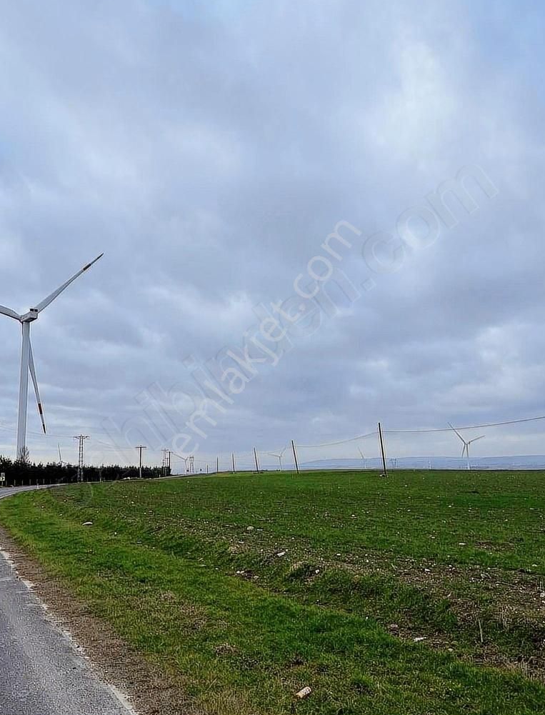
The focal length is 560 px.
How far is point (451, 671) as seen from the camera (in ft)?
23.5

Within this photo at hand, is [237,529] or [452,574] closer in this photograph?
[452,574]

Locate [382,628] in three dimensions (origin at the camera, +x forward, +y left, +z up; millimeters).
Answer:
(8926, -1734, -4283)

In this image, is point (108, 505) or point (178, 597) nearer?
point (178, 597)

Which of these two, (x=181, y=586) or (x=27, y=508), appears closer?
(x=181, y=586)

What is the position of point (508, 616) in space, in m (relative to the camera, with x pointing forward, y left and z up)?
(8.72, -3.64, -4.01)

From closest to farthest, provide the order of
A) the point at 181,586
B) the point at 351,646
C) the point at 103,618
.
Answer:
the point at 351,646 → the point at 103,618 → the point at 181,586

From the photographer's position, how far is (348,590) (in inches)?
432

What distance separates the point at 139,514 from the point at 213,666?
19.2 meters

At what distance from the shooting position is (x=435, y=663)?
7.49 meters

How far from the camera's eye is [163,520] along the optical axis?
22723mm

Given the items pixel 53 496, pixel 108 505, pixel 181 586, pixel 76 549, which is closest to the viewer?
pixel 181 586

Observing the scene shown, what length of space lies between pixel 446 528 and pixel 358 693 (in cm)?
1267

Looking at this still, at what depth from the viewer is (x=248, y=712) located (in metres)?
6.11

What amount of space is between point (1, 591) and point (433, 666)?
388 inches

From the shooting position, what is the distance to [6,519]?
30.7 metres

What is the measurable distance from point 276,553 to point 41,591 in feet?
18.2

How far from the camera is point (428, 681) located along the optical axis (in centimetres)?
689

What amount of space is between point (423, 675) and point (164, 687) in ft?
10.5

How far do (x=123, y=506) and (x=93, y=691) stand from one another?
2542cm

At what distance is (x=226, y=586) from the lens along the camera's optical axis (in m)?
11.9

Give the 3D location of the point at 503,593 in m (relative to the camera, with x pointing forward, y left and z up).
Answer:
(10.01, -4.10, -4.21)

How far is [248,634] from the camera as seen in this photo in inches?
346
